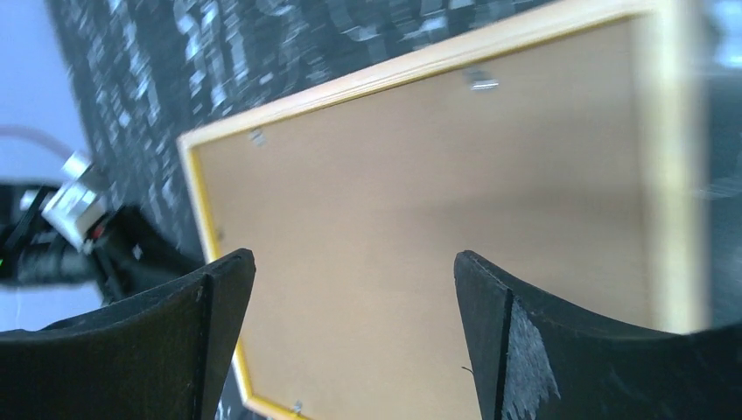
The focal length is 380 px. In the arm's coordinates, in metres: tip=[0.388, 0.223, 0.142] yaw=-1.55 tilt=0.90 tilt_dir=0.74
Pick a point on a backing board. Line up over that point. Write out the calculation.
Backing board: pixel (437, 192)
Spot straight below the gripper: (480, 205)
Error right in the picture ≈ -0.030 m
Error up in the picture ≈ 0.005 m
Picture right, in the arm's axes = (cos(yaw), sin(yaw)) = (cos(-1.55), sin(-1.55)) = (0.021, -1.000)
Picture up, in the arm's axes = (-sin(yaw), cos(yaw)) = (1.000, 0.021)
Move = error right × picture right + error up × picture up = -0.030 × (0.021, -1.000) + 0.005 × (1.000, 0.021) = (0.004, 0.030) m
Target = tip + move = (0.388, 0.223) + (0.004, 0.030) = (0.392, 0.253) m
Distance to move = √(0.004² + 0.030²) = 0.030 m
Lined up before moving (within 0.02 m)? 0.030 ≥ 0.02, so no
